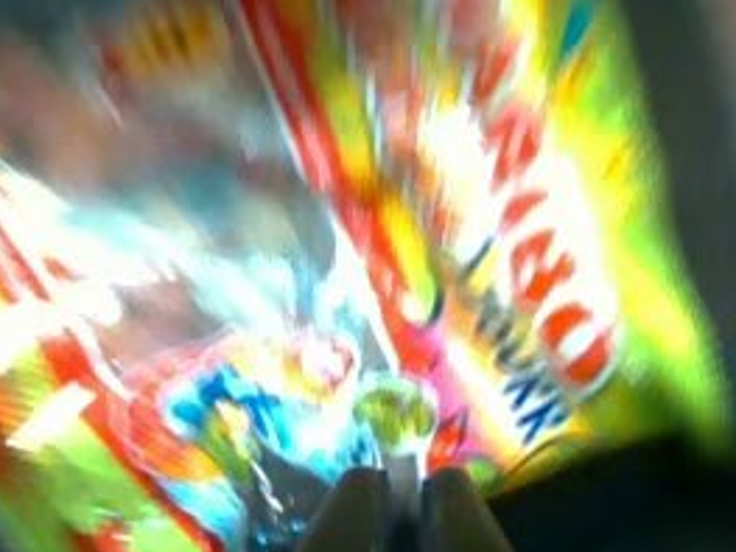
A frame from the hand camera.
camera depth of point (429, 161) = 19 cm
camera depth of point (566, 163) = 20 cm
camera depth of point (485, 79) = 19 cm
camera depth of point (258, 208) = 19 cm
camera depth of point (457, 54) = 19 cm
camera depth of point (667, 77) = 16 cm
